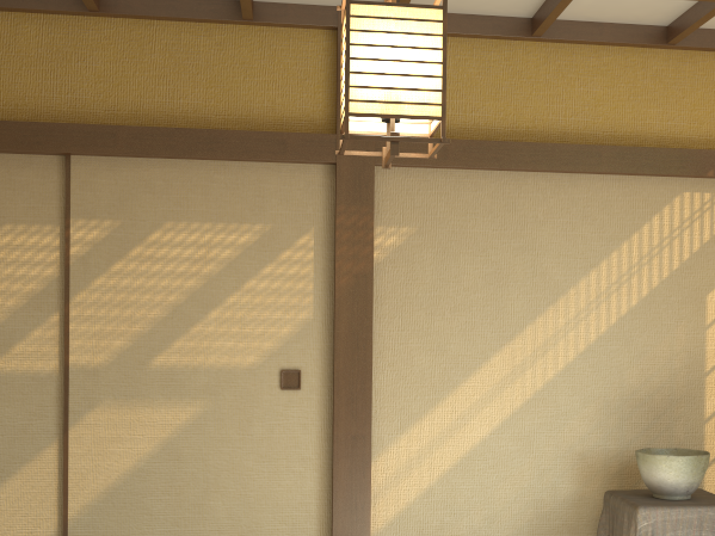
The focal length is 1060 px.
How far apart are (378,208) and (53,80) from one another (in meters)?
1.67

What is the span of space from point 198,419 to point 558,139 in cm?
231

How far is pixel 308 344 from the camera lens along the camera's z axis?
5333 mm

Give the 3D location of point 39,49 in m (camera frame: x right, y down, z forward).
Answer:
(-1.51, -1.04, 5.33)

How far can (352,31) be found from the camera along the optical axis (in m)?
2.32

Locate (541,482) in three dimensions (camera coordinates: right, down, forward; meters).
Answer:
(0.95, 1.11, 5.36)

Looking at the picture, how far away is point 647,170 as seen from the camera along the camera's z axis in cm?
542

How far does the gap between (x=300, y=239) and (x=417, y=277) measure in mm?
616

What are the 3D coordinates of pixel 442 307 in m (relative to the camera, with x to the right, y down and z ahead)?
(0.43, 0.20, 5.38)

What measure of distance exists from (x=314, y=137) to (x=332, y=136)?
9cm

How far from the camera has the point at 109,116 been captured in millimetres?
5328

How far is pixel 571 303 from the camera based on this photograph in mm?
5428

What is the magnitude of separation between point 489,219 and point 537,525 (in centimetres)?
161

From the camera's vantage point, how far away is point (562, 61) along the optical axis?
18.0ft

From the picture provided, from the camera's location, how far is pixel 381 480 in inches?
209

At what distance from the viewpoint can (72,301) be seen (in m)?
5.27

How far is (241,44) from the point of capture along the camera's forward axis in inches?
212

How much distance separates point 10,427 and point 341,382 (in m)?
1.61
